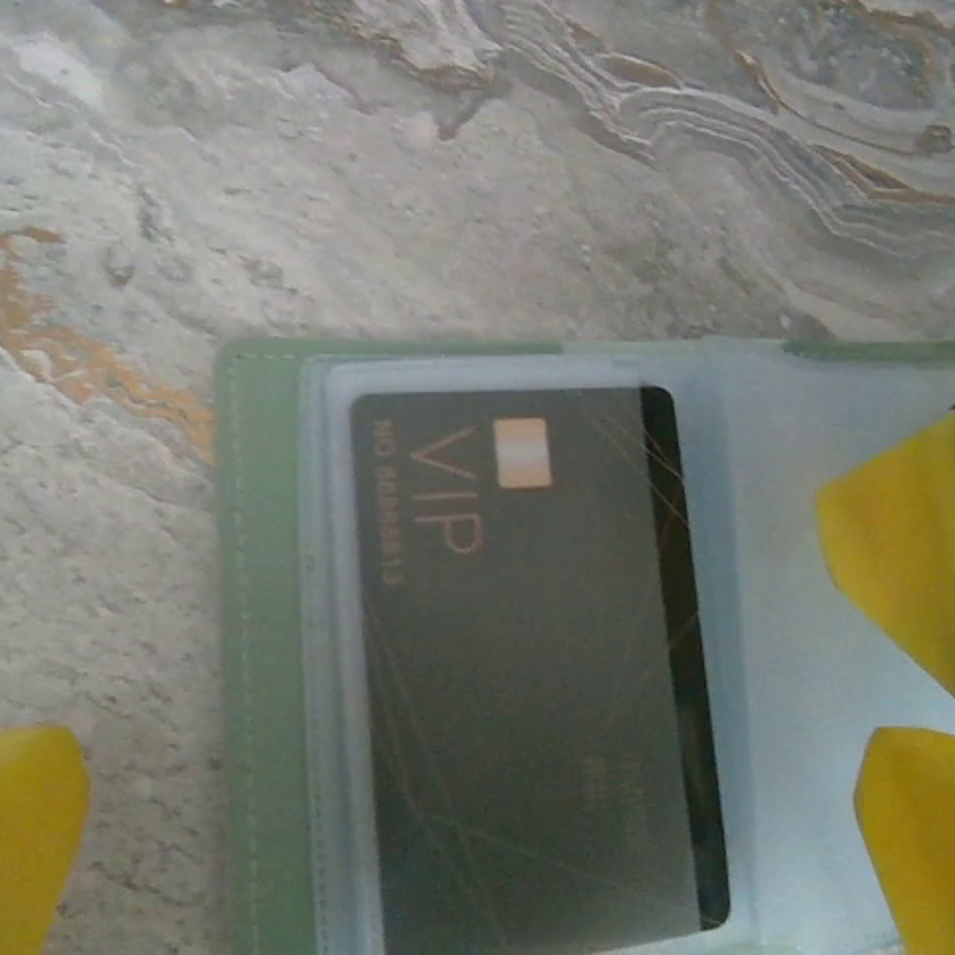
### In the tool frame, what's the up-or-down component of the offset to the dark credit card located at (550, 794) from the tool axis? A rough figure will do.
Move 1 inch down.

